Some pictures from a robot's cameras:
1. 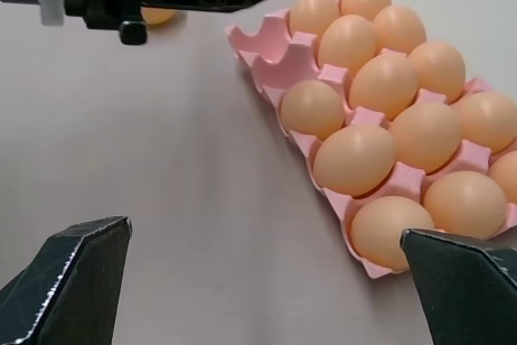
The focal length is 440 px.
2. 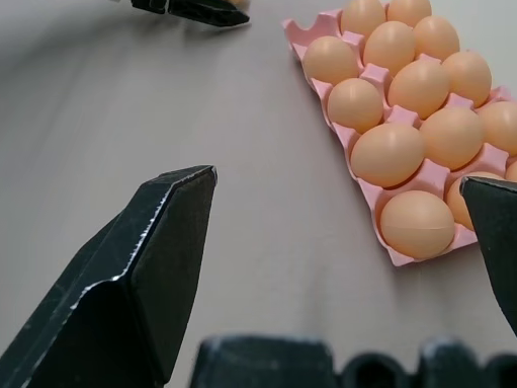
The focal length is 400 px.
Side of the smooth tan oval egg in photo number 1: right.
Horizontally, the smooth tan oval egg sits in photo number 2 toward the right.
